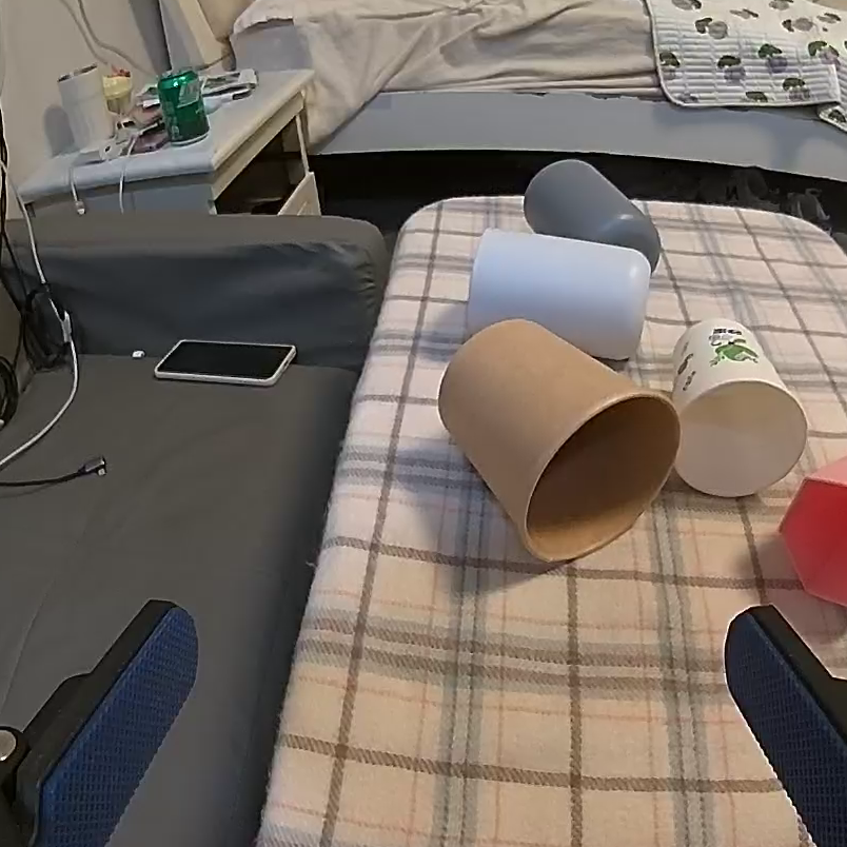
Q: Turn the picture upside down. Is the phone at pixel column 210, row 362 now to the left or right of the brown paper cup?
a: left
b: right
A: b: right
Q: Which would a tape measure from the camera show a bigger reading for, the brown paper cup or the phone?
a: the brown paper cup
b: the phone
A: b: the phone
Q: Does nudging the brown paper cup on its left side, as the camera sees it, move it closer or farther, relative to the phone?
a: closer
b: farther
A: b: farther
